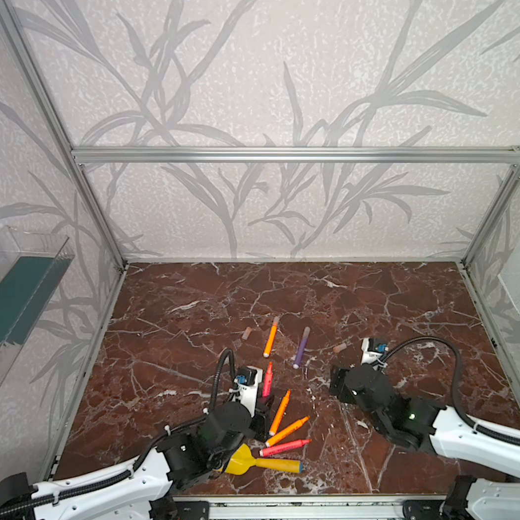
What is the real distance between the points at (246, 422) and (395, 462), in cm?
42.8
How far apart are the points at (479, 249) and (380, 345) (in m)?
0.711
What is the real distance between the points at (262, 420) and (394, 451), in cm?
35.6
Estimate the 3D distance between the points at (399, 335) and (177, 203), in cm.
76.5
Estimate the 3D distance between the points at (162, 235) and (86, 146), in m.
0.335
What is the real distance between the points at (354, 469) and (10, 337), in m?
0.726
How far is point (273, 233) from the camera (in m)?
1.200
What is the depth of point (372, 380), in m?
0.614
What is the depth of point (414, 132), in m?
0.946
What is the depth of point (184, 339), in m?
1.041
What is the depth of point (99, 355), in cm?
101.7
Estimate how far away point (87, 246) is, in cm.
108.8
